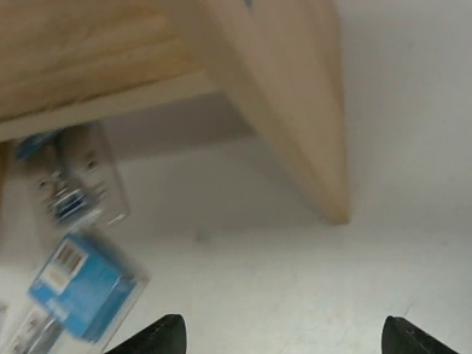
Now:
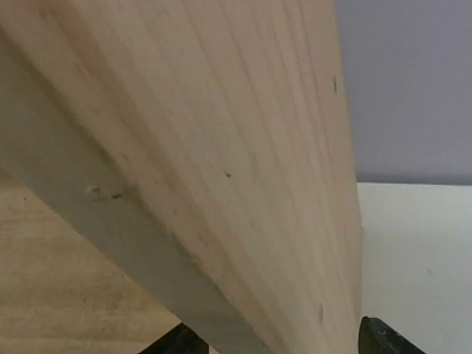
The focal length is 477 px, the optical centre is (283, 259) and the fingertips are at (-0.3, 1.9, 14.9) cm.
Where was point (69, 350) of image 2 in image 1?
[32, 88]
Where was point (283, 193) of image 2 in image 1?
out of view
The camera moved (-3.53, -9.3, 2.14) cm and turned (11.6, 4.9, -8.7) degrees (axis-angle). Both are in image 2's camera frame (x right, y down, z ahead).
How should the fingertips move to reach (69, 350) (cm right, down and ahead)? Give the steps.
Same point in image 1: (32, 88)
Lens distortion: small
Without the rotation = (32, 88) rotated by (-11.6, -4.9, 8.7) degrees = (16, 147)
Shift in y = 147 - 350 = -203 px
Pixels from centre = 147 - 259 = -112 px
Depth = (focal length · move down - pixels from centre · move ahead) / shift = (477 · (-9.3) - (-112) · 2.14) / (-203) = (-4436.1 - (-239.68)) / (-203) = -4196.42 / (-203) = 20.7 cm
Right of the camera = (x - centre x) · depth / focal length = (69 - 283) · 20.7 / 477 = -9.3 cm
Down from the camera = (y - centre y) · depth / focal length = (350 - 259) · 20.7 / 477 = 3.9 cm
Offset = (right, down, depth) - fingertips = (-9.3, 3.9, 20.7) - (-0.3, 1.9, 14.9) = (-9.0, 2.0, 5.8) cm
Is that point where the fingertips would close? no
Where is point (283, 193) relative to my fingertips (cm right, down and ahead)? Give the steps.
Same point in image 1: out of view, so can't triangulate
Depth ≈ 13.2 cm
Right of the camera = (x - centre x) · depth / focal length = (283 - 283) · 13.2 / 477 = 0.0 cm
Down from the camera = (y - centre y) · depth / focal length = (193 - 259) · 13.2 / 477 = -1.8 cm
Offset = (right, down, depth) - fingertips = (0.0, -1.8, 13.2) - (-0.3, 1.9, 14.9) = (0.3, -3.7, -1.7) cm
Is that point where the fingertips would close? no
